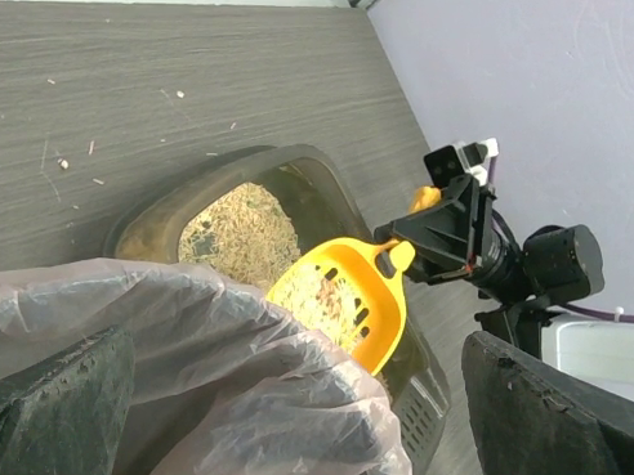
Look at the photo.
To grasp the litter box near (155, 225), the jaws have to slide left.
The approach depth from the fingertips to the litter box is about 20 cm.
